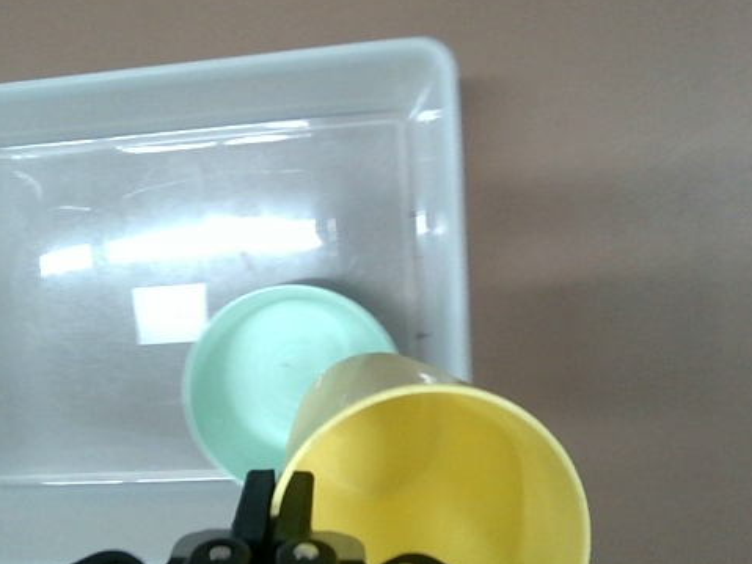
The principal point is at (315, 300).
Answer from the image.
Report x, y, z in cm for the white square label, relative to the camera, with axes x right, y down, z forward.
(-9.0, 0.7, 37.7)
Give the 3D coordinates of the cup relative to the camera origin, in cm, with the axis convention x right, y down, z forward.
(4.4, 6.7, 22.0)
